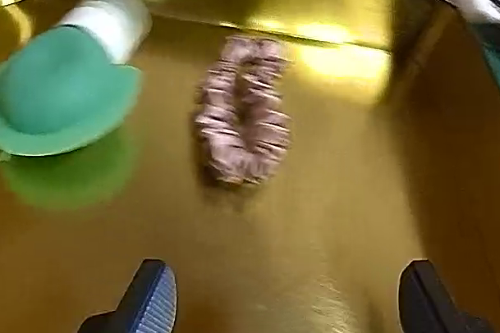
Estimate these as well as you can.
With sorted(objs, key=lambda o: o.x), would the white tube appear after or before a detection at the image's centre column?

before

If something is placed just left of the brown scrunchie in the picture, is it on the side of the brown scrunchie that faces the white tube?

yes

In a top-to-bottom list of what's in the photo, would the brown scrunchie be placed ahead of the white tube?

no

If you swept your eyes up from the bottom edge of the picture, which of the white tube or the brown scrunchie would you come to first?

the brown scrunchie

